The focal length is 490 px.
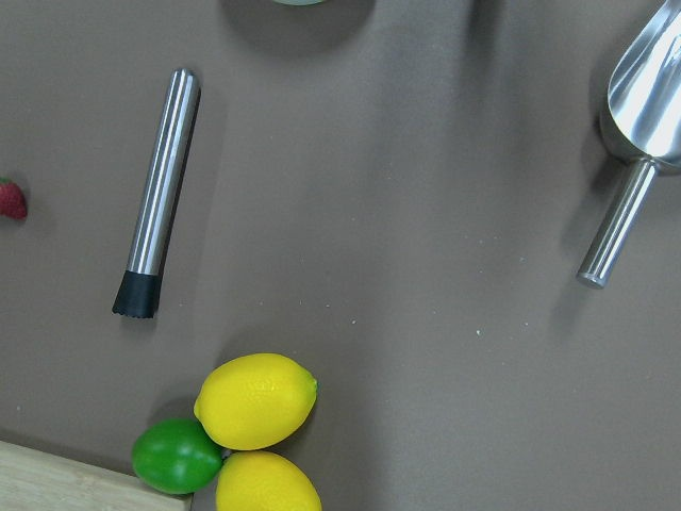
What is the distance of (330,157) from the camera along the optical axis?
15.89 inches

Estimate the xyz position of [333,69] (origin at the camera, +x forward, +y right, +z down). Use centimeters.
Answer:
(40.8, -0.7, -15.3)

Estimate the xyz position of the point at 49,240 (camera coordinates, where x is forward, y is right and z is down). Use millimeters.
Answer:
(426, -253, -12)

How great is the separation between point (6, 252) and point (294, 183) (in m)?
0.262

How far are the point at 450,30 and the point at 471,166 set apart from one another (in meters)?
0.113

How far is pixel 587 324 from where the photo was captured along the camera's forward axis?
37.5cm

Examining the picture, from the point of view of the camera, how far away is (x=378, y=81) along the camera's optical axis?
40.3 cm

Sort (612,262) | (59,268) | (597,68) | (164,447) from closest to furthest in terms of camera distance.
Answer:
(612,262)
(164,447)
(597,68)
(59,268)

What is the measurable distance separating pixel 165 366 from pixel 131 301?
6.2 cm

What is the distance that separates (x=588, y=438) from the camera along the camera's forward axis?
370 mm

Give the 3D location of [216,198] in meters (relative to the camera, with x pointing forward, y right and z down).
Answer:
(0.412, -0.105, -0.046)

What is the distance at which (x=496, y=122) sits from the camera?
390 millimetres

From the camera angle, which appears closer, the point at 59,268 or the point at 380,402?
the point at 380,402

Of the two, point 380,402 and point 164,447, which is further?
point 380,402

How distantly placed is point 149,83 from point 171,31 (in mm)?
49

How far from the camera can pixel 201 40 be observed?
1.383 feet

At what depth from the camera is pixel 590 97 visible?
384 millimetres

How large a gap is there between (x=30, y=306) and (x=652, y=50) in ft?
1.769

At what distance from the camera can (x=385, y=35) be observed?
0.405 m

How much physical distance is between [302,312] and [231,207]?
106 millimetres

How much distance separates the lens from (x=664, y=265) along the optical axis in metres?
0.371

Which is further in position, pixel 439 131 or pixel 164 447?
pixel 439 131

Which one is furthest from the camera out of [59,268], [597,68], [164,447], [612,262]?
[59,268]
